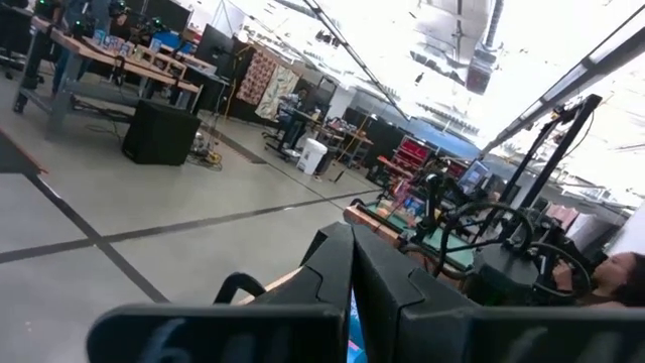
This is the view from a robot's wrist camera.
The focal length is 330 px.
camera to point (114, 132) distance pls 3.77 m
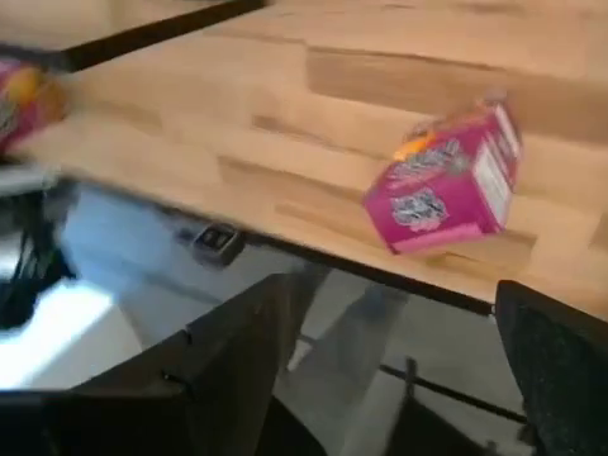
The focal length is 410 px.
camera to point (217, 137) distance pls 0.45 m
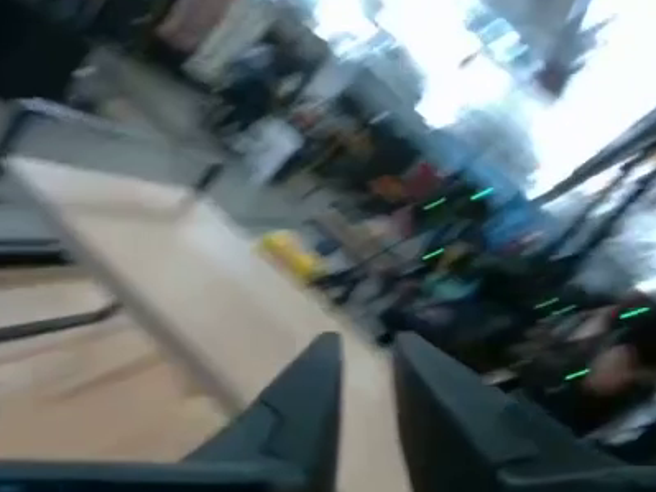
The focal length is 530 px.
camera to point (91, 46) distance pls 3.47 m
